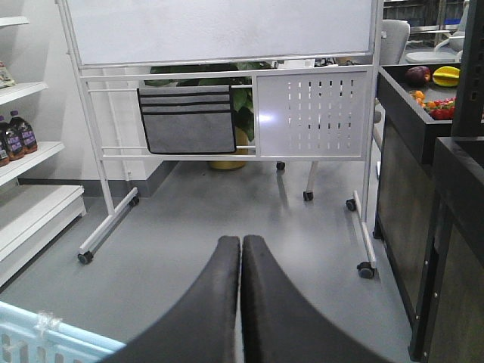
the basket at (38, 340) axial distance ahead of gripper	16.1 cm
side shift to align with the basket at (38, 340)	17.9 cm left
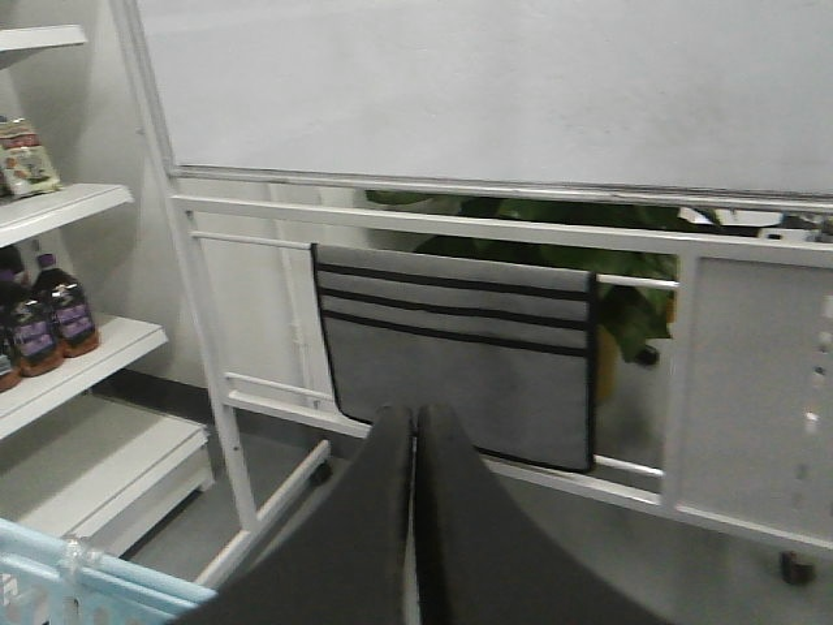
the basket at (78, 581) axial distance ahead of gripper	13.5 cm
side shift to align with the basket at (78, 581)	15.5 cm left
